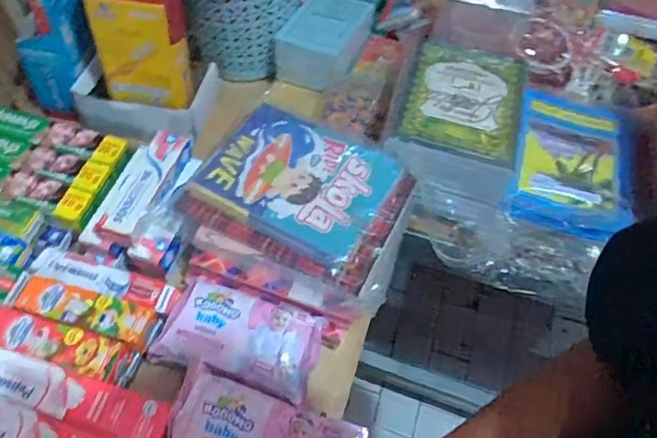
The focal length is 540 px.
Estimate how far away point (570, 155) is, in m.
0.685
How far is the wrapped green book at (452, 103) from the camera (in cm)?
70.4
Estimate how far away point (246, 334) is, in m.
0.583
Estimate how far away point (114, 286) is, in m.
0.643
